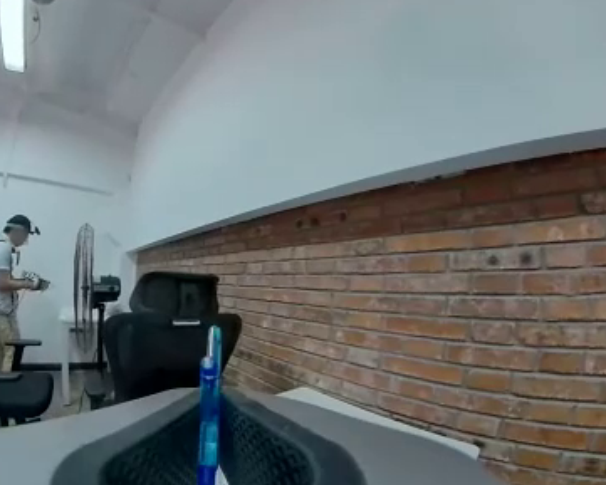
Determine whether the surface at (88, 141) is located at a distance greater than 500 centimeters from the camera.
no
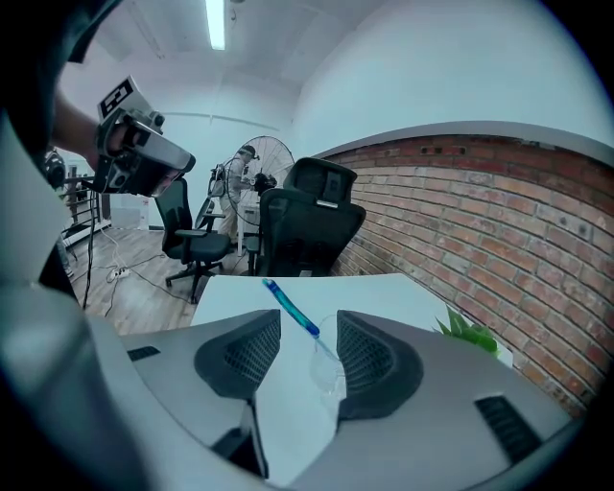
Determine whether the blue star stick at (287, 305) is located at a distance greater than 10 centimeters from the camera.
yes
